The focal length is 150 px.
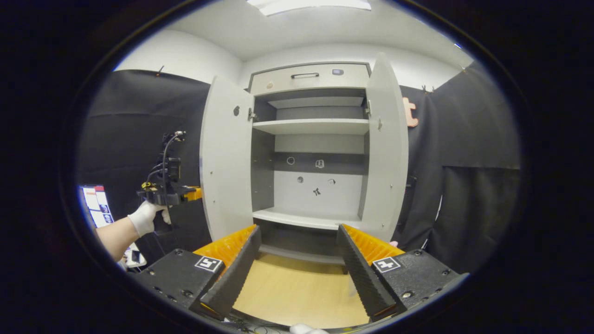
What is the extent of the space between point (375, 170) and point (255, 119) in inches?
5.67

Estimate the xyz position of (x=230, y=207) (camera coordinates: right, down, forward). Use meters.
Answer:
(-0.067, 0.041, 0.133)

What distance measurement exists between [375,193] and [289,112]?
0.649ft

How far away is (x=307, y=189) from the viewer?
236mm

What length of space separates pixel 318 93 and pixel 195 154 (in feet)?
1.06

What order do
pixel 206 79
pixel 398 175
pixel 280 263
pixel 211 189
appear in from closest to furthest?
pixel 398 175
pixel 211 189
pixel 280 263
pixel 206 79

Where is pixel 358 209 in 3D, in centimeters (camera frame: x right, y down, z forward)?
(9.7, 7.0, 21.6)

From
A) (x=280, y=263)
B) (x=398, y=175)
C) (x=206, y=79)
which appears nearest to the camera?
(x=398, y=175)

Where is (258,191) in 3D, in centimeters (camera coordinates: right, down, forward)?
(-5.4, 3.3, 19.4)

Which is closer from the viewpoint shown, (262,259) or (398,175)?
(398,175)

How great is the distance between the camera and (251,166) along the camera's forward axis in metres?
0.17

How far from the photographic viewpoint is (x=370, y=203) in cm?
11.7

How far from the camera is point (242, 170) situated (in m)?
0.15

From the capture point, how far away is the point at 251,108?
0.484 ft

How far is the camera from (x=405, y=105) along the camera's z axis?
223 millimetres

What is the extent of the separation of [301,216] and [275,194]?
0.253 ft

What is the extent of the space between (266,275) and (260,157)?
19.5 cm

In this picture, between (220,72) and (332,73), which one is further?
(220,72)

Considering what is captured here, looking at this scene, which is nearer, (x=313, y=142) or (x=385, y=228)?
(x=385, y=228)

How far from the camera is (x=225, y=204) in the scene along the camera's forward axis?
0.410 ft

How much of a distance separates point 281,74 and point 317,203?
21.6cm

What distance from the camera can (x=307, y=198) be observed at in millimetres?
237

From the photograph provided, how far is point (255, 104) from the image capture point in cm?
15.8
